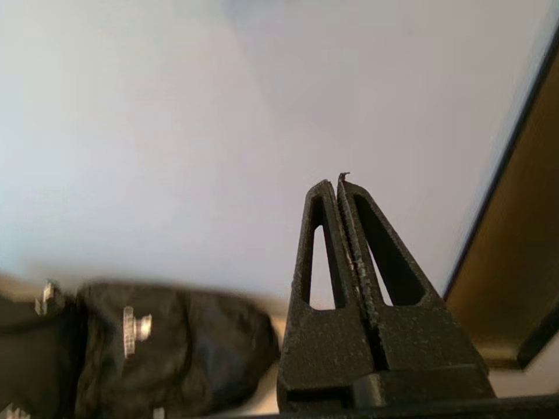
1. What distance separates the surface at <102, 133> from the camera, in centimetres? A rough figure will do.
About 64 centimetres.
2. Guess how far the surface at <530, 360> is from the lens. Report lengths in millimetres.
About 1070 millimetres.
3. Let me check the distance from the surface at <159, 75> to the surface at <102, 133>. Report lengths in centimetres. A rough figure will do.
About 16 centimetres.
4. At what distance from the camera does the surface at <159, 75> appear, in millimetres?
About 557 millimetres.
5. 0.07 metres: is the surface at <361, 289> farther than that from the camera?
Yes.
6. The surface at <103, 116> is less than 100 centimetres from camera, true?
Yes.
